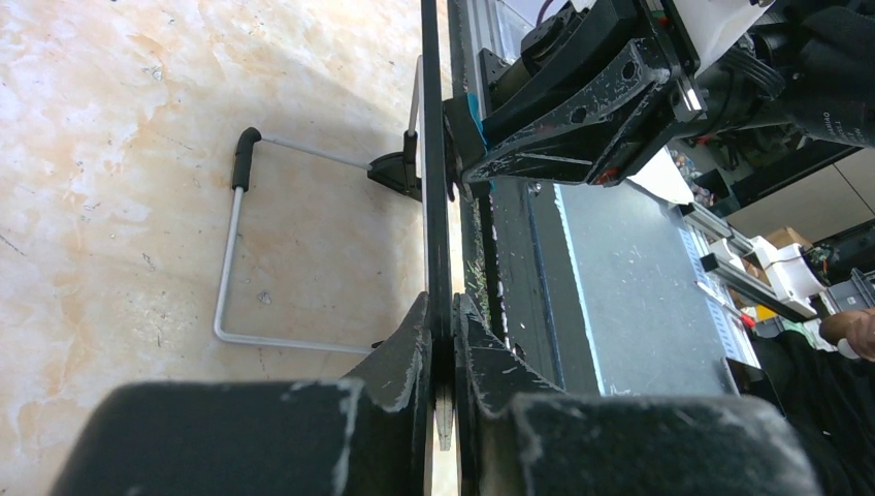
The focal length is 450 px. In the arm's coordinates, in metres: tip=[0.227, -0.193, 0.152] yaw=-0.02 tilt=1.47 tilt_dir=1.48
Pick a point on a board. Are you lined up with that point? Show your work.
Board: pixel (433, 155)
Going straight down, the gripper lands at: (300, 400)
Offset right in the picture ≈ -0.024 m, ignoring height (the point only appears right of the landing spot because of the viewpoint)
Offset up in the picture ≈ 0.030 m
Picture right, in the arm's axes = (cos(yaw), sin(yaw)) = (cos(-0.02), sin(-0.02)) = (1.000, -0.020)
Picture up, in the arm's axes = (-sin(yaw), cos(yaw)) = (0.020, 1.000)
Move = offset right × picture right + offset up × picture up = -0.024 × (1.000, -0.020) + 0.030 × (0.020, 1.000) = (-0.023, 0.030) m
Target = tip + move = (0.227, -0.193) + (-0.023, 0.030) = (0.204, -0.163) m
Length of the move = √((-0.023)² + 0.030²) = 0.038 m
Lined up (within 0.02 m)? 0.038 ≥ 0.02, so no
